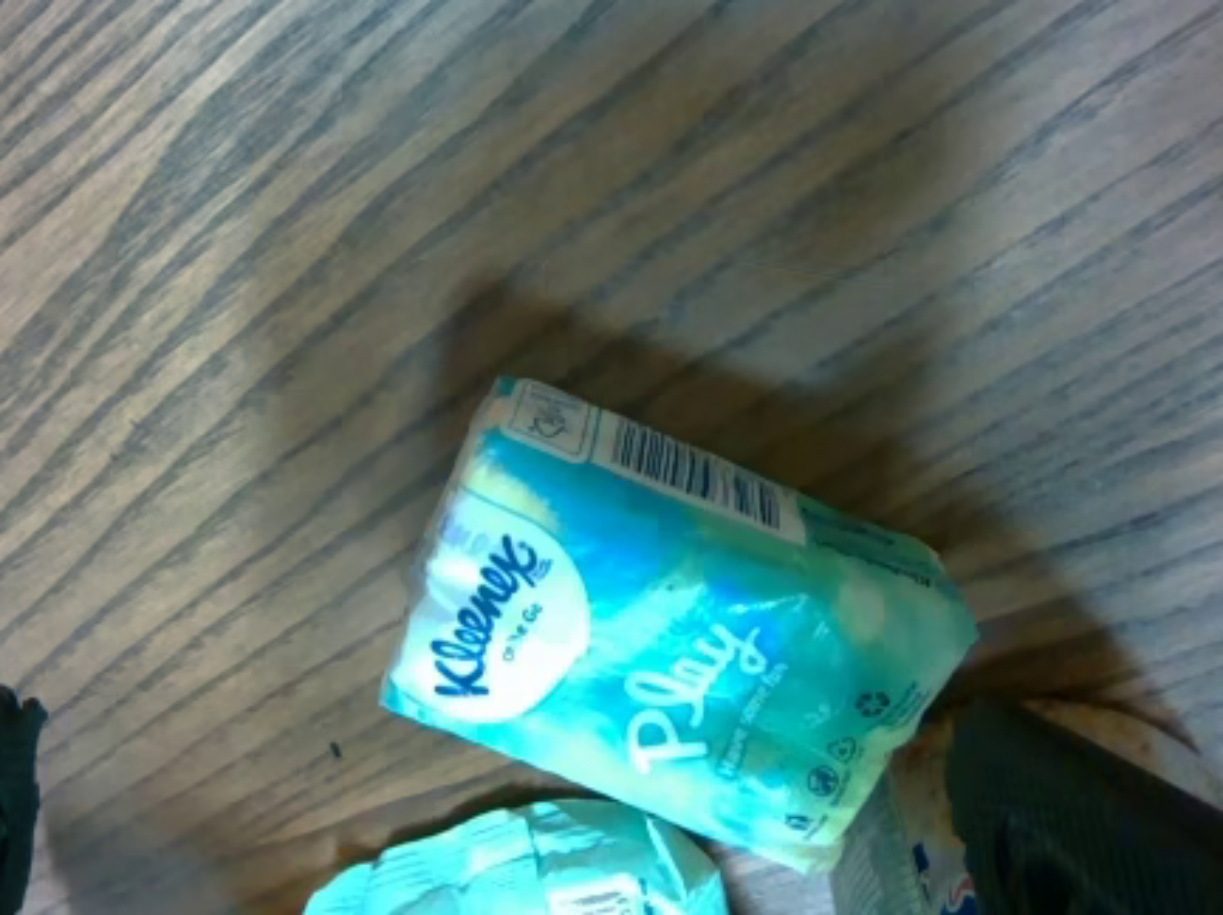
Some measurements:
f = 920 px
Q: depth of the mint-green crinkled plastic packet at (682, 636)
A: Roughly 12.7 centimeters from the viewpoint.
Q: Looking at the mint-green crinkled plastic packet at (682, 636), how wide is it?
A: My estimate is 7.4 centimeters.
